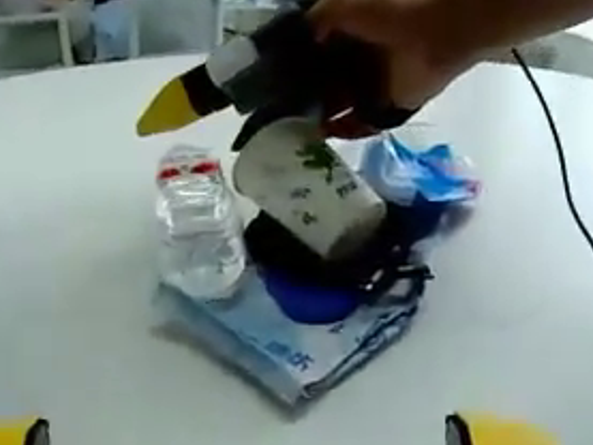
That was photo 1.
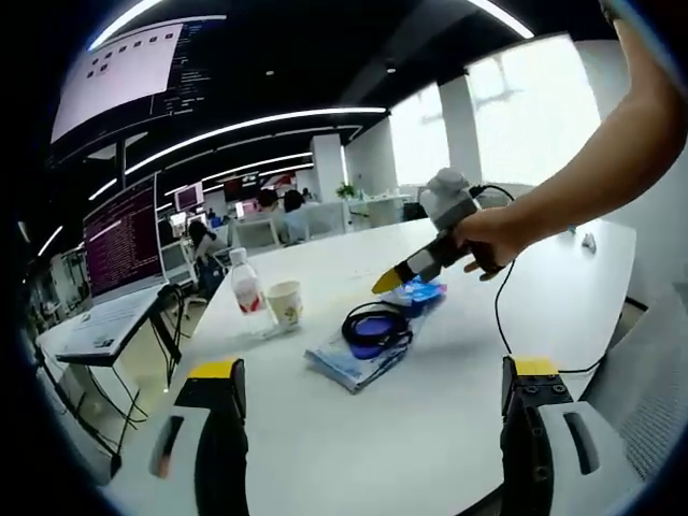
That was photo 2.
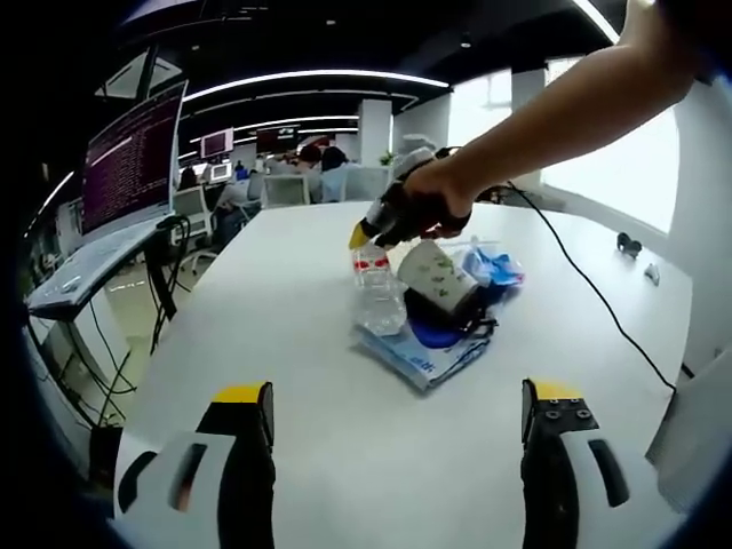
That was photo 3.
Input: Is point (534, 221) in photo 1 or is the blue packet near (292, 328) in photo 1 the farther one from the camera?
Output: point (534, 221) in photo 1
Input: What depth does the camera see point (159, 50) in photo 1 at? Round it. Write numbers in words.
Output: seventy-seven inches
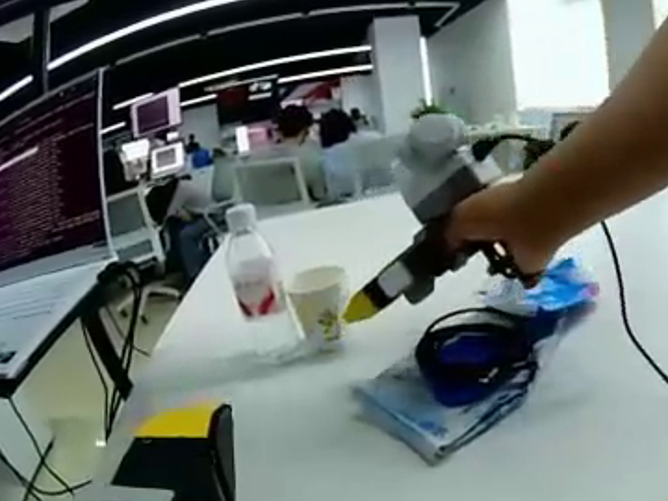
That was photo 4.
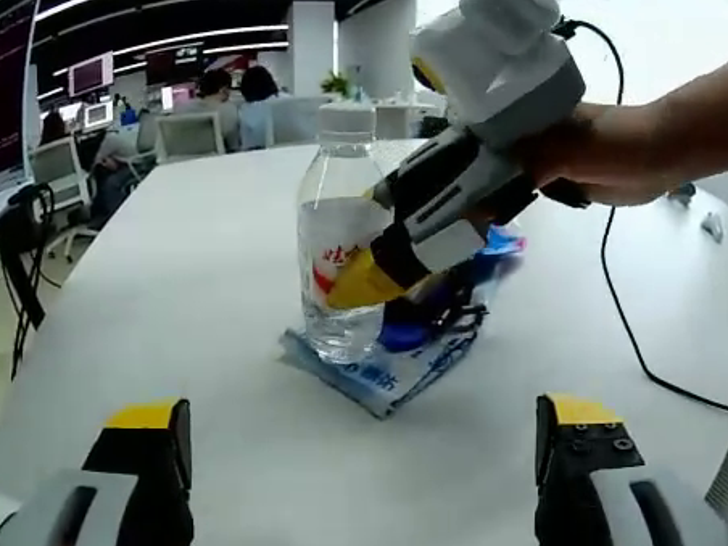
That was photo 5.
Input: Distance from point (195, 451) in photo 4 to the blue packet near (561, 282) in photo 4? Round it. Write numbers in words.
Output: eighteen inches
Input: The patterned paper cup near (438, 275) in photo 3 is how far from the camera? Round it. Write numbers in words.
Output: eleven inches
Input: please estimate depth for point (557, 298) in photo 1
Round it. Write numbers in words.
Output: twelve inches
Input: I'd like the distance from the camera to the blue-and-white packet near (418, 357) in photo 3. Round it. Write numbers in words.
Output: nine inches
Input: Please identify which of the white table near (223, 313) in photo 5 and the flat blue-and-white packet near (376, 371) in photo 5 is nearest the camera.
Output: the flat blue-and-white packet
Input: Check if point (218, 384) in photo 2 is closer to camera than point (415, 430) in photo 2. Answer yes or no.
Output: yes
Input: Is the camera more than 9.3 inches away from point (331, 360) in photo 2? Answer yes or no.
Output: yes
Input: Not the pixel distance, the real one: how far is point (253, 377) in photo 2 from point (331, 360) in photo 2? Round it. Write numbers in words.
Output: five inches
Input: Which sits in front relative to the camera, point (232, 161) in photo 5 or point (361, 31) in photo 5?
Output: point (232, 161) in photo 5
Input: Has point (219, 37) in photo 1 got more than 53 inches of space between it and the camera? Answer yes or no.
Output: yes
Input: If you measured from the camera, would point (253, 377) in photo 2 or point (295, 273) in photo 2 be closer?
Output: point (253, 377) in photo 2
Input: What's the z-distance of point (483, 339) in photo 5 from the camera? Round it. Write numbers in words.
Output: eleven inches
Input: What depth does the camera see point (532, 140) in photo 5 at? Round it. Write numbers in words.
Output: five inches
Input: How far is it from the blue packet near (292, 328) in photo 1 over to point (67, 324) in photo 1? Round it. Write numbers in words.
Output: five inches
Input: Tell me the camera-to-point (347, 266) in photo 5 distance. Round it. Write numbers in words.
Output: eight inches
